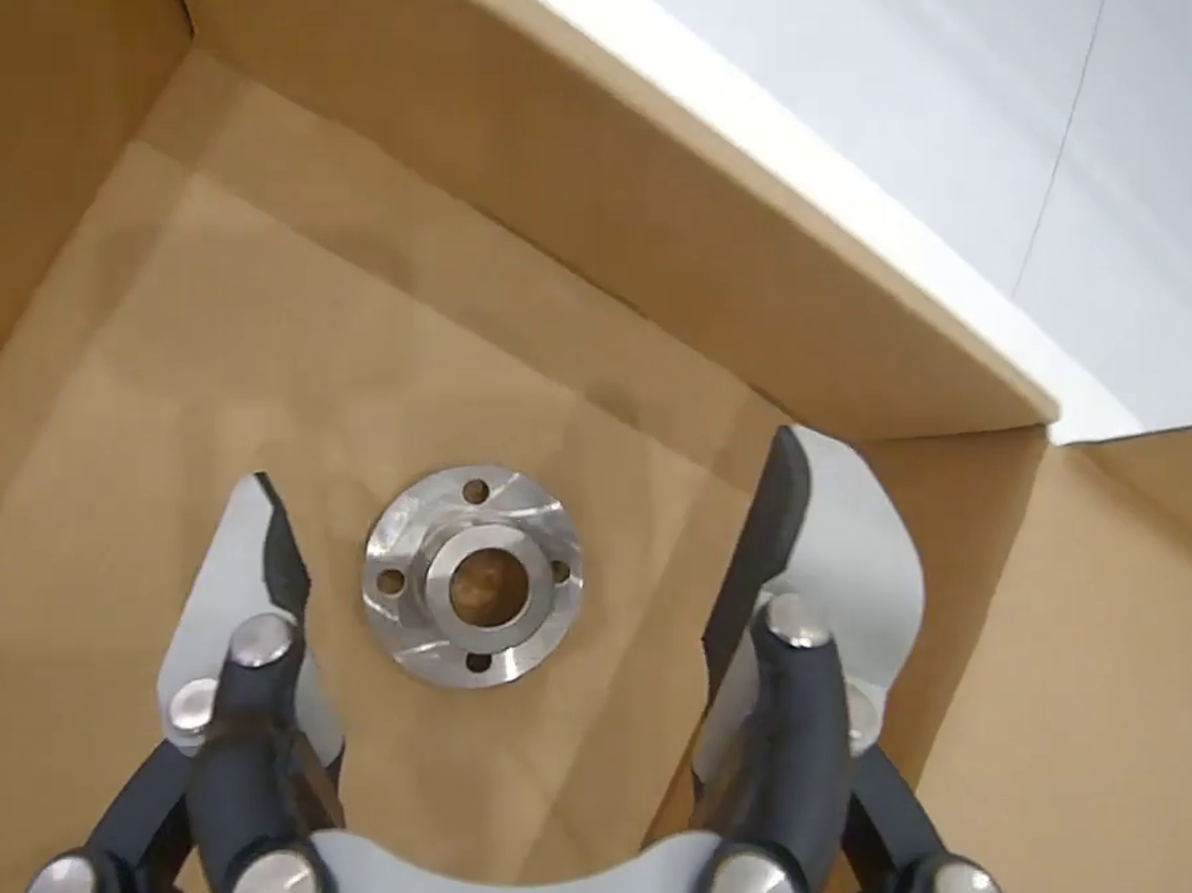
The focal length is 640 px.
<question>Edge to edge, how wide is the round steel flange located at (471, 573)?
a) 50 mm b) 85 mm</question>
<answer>a</answer>
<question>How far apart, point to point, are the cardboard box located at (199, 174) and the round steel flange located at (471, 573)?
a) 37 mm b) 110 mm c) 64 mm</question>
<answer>b</answer>
